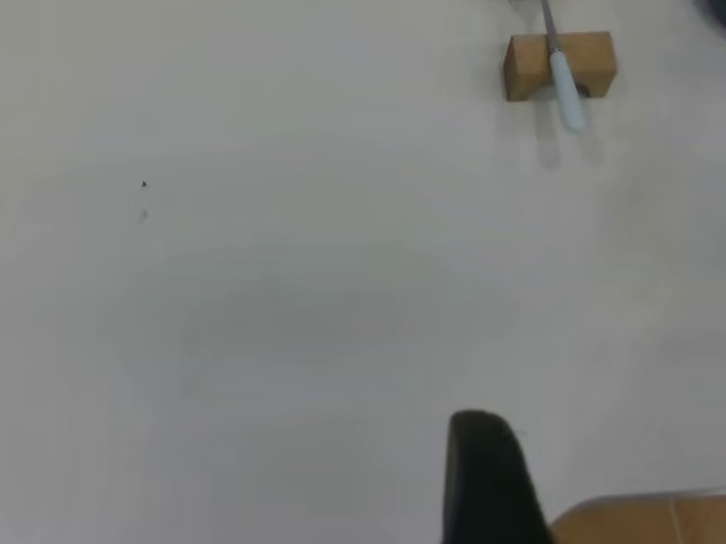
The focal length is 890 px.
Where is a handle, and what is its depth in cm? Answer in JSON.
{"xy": [570, 101], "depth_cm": 51.6}
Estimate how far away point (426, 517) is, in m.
0.46
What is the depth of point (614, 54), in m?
0.58
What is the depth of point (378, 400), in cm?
48.3
